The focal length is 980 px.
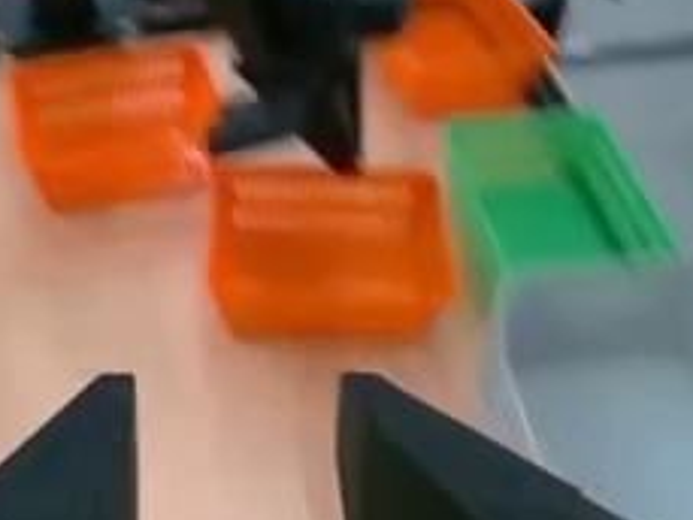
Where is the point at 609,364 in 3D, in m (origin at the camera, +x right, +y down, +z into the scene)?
(0.144, 0.059, 0.594)

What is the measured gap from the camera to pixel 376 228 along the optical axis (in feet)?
2.235

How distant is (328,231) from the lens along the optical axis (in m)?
0.678

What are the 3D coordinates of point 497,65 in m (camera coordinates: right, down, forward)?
(0.112, -0.151, 0.792)

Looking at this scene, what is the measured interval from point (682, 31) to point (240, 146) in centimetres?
190.2

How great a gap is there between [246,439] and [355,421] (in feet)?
1.635

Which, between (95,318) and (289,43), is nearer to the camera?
(289,43)

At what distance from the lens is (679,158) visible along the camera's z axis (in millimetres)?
1973

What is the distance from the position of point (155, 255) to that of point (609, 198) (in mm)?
311

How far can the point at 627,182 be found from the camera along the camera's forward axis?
68.7 cm

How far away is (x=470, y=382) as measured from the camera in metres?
0.643

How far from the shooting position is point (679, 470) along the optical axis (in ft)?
1.824

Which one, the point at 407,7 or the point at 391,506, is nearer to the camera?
the point at 391,506

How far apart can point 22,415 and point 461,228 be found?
0.326m

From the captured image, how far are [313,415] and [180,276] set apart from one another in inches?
5.55

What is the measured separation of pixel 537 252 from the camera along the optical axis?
2.383ft

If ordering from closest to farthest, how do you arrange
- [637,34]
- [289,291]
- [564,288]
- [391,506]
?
[391,506], [564,288], [289,291], [637,34]

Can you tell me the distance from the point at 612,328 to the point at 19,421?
1.140 feet

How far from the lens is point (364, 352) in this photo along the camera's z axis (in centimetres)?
65.0

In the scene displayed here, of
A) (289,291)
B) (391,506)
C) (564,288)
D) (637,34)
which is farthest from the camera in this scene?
(637,34)

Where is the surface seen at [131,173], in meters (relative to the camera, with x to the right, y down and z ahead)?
(-0.157, -0.063, 0.699)

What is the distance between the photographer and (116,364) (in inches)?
24.31

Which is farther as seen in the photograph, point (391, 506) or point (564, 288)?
point (564, 288)
